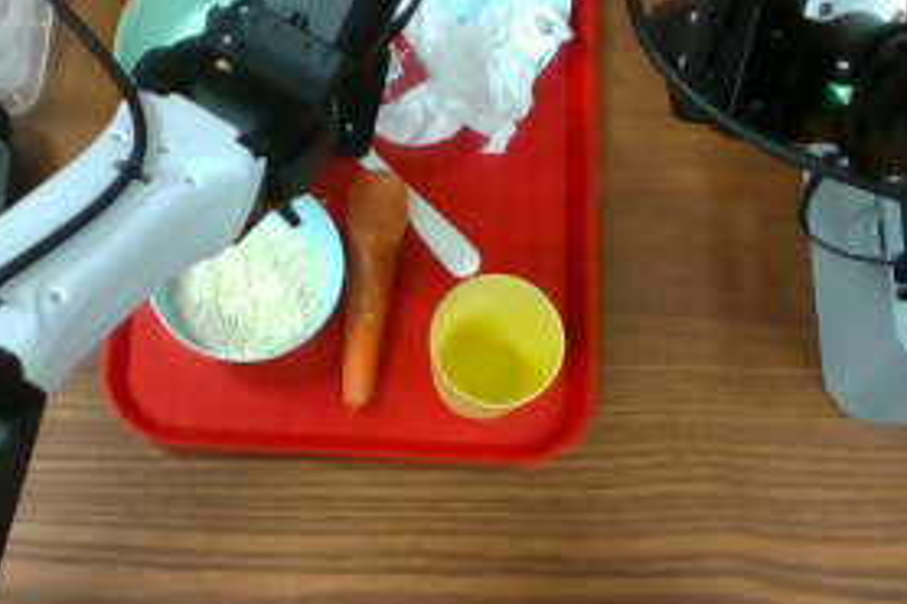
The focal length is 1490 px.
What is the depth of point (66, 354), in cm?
52.0
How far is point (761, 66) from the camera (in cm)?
65.2
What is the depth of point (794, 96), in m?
0.652
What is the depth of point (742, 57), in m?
0.648
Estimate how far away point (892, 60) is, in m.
0.608
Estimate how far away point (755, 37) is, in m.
0.645
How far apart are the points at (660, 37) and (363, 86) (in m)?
0.160
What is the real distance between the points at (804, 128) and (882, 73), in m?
0.050
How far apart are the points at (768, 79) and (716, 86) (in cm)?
2.9
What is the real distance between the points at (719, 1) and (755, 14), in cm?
2.1
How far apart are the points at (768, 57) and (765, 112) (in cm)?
2.5
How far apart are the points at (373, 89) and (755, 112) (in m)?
0.215
